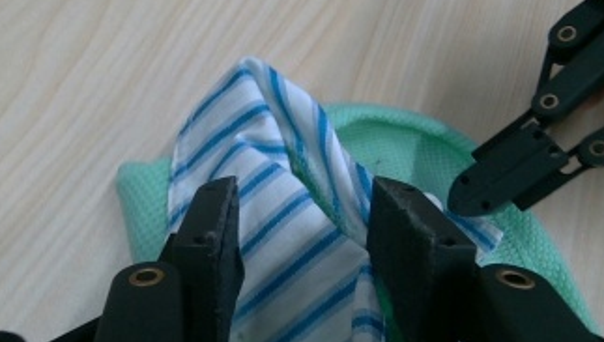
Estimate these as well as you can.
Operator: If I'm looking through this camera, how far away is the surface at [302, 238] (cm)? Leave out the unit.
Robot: 13
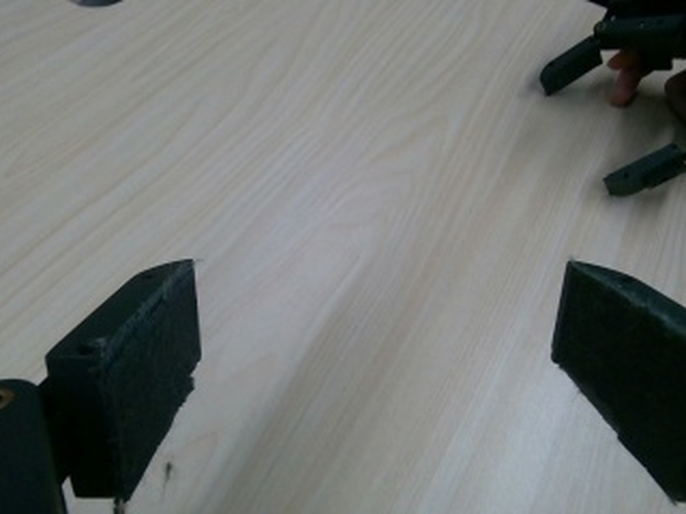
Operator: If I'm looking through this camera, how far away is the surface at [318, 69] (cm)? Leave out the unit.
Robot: 33
